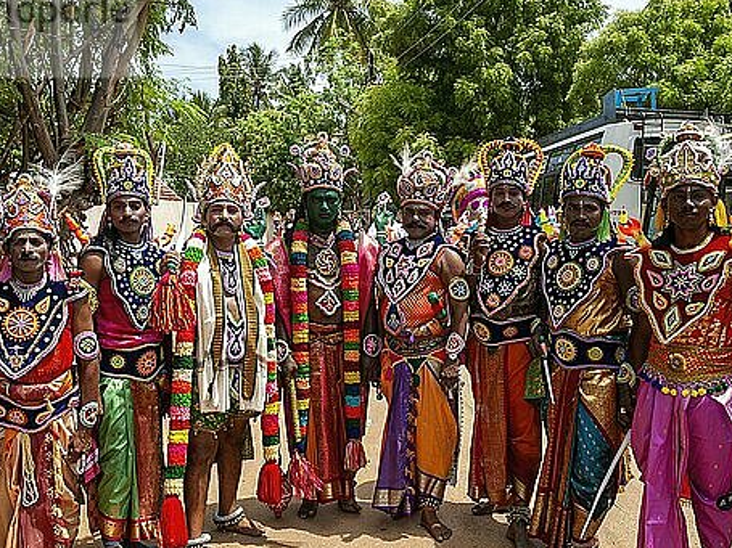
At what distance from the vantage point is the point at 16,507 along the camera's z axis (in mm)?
3781

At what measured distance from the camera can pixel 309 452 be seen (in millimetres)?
5159

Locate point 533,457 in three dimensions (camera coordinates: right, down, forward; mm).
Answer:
(969, 1063, 4702)

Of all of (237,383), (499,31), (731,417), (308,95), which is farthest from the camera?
(308,95)

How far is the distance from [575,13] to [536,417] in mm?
15170

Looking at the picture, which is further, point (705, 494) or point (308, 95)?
point (308, 95)

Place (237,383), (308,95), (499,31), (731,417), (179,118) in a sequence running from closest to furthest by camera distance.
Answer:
1. (731,417)
2. (237,383)
3. (179,118)
4. (499,31)
5. (308,95)

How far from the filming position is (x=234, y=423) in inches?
179

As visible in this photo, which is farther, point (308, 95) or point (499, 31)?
point (308, 95)

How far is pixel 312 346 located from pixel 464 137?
1335cm

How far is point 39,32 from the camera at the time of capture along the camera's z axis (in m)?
6.93

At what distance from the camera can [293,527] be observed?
5050 mm

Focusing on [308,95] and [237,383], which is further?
[308,95]

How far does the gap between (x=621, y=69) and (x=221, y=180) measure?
12.6 m

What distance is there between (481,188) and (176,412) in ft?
9.15

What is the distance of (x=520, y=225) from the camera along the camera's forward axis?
15.4ft

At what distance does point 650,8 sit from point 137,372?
45.7ft

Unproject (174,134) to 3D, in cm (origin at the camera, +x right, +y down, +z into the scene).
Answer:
(-195, -143, 836)

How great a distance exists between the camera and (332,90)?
2533 centimetres

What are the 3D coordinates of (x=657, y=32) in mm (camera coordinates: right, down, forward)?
(5402, -4476, 15099)

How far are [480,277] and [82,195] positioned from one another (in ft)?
13.3

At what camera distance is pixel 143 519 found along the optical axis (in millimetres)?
4232

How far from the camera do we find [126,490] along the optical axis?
4168 millimetres
